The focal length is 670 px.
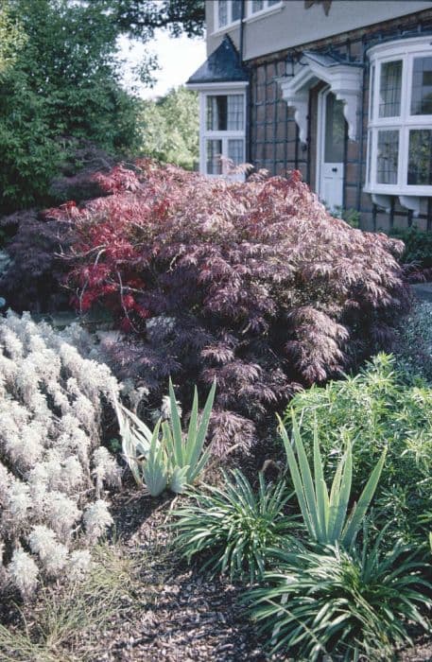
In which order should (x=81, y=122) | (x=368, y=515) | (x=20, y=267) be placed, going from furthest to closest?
(x=81, y=122), (x=20, y=267), (x=368, y=515)

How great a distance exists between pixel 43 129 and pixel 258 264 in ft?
22.2

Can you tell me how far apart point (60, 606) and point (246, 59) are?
1254 centimetres

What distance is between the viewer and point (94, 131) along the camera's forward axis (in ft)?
35.7

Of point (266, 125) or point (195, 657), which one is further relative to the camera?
point (266, 125)

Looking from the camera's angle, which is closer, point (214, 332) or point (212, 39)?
point (214, 332)

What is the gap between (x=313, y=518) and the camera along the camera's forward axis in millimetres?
3096

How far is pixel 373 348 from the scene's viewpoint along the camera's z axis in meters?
4.90

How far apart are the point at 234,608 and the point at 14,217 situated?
6.93 m

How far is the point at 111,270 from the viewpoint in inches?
215

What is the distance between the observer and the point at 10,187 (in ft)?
33.2

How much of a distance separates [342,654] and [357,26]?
30.1 ft

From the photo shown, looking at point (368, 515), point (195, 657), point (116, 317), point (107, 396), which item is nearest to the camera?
point (195, 657)

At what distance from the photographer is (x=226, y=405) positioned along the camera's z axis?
430 centimetres

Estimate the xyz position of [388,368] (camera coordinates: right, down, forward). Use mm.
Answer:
(984, 214, 3824)

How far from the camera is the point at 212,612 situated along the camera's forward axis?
3.04 m

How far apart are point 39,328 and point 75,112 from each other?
649cm

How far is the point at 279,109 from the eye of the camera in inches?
502

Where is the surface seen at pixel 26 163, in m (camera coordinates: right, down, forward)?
(-2.78, -2.47, 9.84)

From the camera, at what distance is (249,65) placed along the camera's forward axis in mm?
13602

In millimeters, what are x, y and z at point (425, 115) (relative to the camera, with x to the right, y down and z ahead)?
(2650, -2716, 8445)

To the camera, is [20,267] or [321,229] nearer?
[321,229]

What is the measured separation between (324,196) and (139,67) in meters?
9.31
